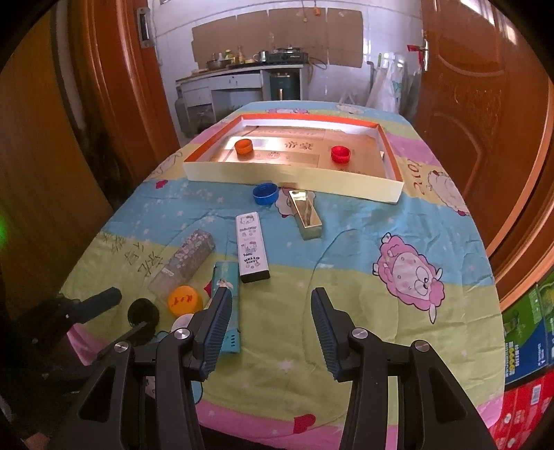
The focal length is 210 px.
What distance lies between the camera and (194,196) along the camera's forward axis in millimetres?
275

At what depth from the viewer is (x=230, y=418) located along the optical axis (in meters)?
0.106

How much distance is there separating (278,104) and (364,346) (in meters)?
0.706

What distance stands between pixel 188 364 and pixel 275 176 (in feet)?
0.762

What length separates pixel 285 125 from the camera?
0.413 meters

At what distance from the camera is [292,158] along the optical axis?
1.021 feet

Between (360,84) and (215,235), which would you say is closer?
(215,235)

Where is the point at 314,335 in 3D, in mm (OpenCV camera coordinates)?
(31, 74, 146)

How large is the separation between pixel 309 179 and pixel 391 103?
140.5 cm

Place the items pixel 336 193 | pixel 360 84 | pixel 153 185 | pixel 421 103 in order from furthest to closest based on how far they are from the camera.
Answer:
1. pixel 360 84
2. pixel 421 103
3. pixel 153 185
4. pixel 336 193

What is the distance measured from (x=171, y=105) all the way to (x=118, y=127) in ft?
8.868

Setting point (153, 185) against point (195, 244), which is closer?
point (195, 244)

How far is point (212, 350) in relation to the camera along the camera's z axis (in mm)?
77

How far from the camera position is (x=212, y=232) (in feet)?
0.747

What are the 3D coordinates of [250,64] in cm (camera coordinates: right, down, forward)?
(-18.0, -140.3, 131.9)

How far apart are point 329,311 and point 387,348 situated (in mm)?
33

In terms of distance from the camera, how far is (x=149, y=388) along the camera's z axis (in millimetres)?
118

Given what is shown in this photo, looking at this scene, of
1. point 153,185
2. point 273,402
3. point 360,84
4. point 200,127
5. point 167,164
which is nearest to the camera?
point 273,402

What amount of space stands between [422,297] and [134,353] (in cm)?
21.0

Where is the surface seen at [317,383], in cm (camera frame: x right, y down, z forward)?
(3.1, 10.1, 12.0)

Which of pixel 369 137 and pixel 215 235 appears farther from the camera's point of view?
pixel 369 137

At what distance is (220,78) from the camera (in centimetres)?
144.2

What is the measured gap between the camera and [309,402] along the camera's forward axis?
0.112 m
